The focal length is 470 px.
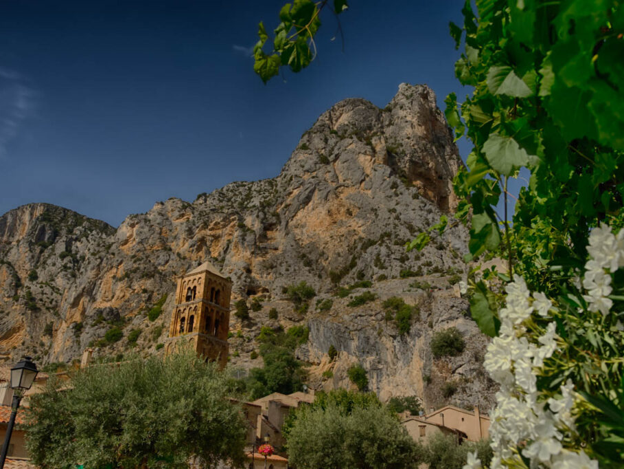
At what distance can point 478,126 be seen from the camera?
6.55 ft

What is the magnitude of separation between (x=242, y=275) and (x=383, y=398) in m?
30.3

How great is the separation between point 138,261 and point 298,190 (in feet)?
91.5

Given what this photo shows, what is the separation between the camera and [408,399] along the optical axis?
42899 millimetres

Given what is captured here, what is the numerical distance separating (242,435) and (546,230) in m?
15.1

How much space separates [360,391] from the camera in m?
45.4

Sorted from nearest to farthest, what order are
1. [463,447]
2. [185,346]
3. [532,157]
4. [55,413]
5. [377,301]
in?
[532,157], [55,413], [185,346], [463,447], [377,301]

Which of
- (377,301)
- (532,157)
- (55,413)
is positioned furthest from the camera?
(377,301)

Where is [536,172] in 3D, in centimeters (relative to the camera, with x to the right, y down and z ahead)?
(92, -25, 191)

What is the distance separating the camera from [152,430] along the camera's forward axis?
14.4m

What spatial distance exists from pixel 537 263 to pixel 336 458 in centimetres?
2419

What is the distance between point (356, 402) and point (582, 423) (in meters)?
36.2

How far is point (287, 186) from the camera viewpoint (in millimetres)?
78947

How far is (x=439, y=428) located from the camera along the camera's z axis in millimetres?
33456

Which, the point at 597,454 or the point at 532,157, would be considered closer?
the point at 597,454

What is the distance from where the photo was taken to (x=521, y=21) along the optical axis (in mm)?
1088

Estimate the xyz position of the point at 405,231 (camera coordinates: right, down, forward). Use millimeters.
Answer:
(12785, -417, 64124)

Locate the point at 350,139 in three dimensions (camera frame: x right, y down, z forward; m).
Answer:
(6.45, -15.82, 78.66)

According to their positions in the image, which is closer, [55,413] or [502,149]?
[502,149]

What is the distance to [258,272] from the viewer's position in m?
69.9

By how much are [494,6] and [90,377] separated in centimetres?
1724

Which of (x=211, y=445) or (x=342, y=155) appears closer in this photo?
(x=211, y=445)

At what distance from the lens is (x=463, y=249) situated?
55.9 meters
